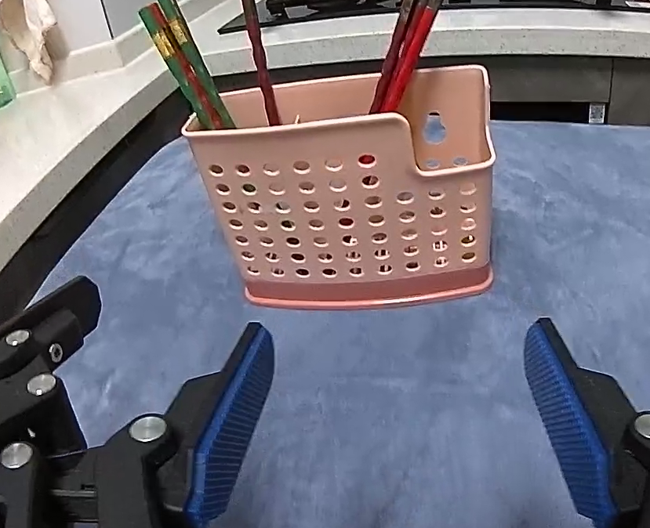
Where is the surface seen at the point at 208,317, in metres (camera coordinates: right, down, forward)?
(-0.089, 0.042, 0.365)

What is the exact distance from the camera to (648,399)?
23.6cm

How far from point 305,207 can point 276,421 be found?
0.133 m

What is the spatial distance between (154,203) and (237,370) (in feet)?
1.453

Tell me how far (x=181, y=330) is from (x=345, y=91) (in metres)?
0.213

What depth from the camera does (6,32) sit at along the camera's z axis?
0.704 m

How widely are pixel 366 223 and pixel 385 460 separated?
14.1 centimetres

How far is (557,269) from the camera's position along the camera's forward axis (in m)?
0.328

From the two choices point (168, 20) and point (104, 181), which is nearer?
point (168, 20)

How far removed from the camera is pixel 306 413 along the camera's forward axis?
29.0 centimetres

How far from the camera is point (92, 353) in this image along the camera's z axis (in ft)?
1.175

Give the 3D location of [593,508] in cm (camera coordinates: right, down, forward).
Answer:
(4.3, 4.3, 6.6)

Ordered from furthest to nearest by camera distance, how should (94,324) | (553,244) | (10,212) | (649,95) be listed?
(649,95) → (10,212) → (553,244) → (94,324)

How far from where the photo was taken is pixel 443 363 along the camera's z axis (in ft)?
0.969

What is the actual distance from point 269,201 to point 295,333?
0.318ft

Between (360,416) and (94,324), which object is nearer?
(94,324)

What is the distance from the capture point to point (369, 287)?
333 mm

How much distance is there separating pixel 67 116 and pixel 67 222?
0.213m

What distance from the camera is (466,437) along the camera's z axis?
255mm

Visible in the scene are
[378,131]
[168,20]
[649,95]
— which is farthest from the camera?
[649,95]

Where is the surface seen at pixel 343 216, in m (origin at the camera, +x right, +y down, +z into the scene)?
(0.011, -0.029, 0.294)

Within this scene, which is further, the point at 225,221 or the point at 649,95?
the point at 649,95

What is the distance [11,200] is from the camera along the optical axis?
1.542ft
